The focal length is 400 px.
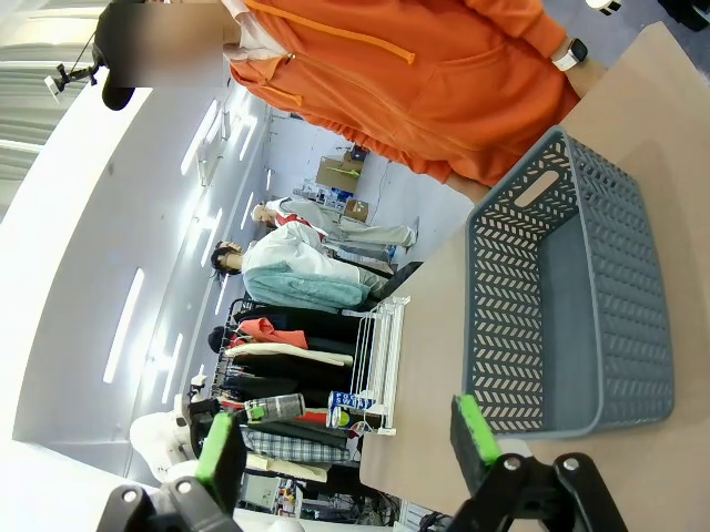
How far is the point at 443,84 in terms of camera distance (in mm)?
552

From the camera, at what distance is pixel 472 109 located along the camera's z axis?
1.897 ft

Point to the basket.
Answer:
(578, 299)
